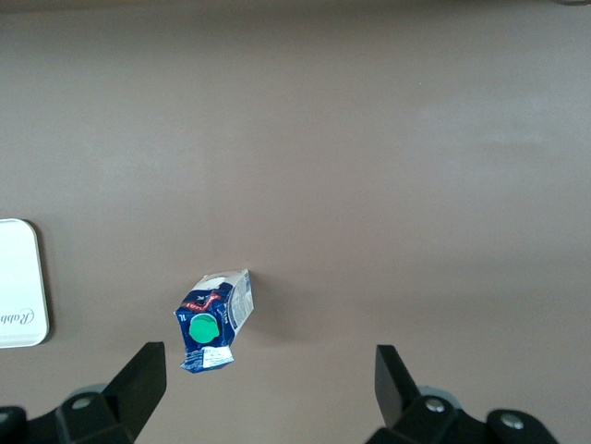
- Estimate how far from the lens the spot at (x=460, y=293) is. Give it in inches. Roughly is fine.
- Around 24 in.
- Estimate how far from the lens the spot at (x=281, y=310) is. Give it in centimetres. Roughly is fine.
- Around 61 cm.
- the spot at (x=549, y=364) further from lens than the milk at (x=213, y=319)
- Yes.
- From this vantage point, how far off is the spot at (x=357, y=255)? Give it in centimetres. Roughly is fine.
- Around 60 cm.
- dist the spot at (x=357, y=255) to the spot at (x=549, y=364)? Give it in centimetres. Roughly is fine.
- Around 38 cm.
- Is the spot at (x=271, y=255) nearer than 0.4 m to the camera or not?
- No.
